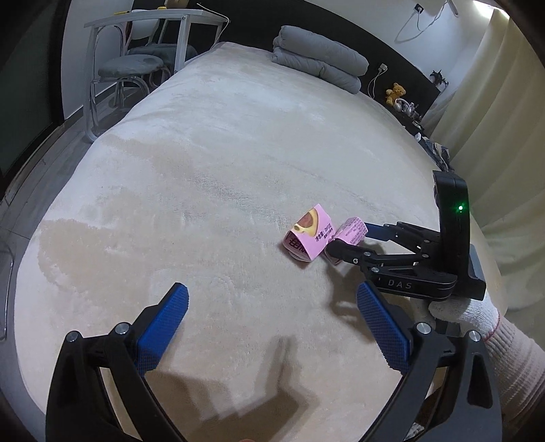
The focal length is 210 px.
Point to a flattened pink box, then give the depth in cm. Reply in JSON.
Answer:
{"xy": [307, 238], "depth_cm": 20.8}

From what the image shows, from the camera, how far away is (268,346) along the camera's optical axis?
156mm

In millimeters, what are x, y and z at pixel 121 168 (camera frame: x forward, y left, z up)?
(196, 182, 70)

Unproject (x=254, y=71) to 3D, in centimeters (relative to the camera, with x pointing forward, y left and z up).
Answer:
(65.6, 7.8, 60.6)

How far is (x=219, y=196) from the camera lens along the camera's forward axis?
0.743 ft

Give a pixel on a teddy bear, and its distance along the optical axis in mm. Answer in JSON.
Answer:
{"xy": [395, 92], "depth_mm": 1451}

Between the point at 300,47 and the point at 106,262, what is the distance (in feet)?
4.66

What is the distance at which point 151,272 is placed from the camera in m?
0.15

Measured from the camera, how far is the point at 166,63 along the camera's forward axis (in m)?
0.81

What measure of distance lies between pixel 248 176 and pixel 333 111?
543 millimetres

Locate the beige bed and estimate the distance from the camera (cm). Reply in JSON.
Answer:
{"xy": [204, 169], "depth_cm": 23.4}

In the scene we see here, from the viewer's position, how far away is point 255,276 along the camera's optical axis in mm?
191

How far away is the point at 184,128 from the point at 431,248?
0.35 metres

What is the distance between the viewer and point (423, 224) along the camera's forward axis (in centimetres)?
37.9

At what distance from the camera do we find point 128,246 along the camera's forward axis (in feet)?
0.52

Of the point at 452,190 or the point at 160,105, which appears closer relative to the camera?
the point at 452,190

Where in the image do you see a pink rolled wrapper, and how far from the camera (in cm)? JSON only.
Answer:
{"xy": [352, 230], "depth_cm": 22.7}

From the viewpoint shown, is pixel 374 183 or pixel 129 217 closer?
pixel 129 217

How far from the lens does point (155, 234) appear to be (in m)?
0.17

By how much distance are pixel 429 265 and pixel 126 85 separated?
6.111 feet

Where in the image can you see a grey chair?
(136,64)

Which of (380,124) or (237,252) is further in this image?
(380,124)

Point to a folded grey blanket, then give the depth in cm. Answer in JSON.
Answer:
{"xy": [316, 64], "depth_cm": 102.3}
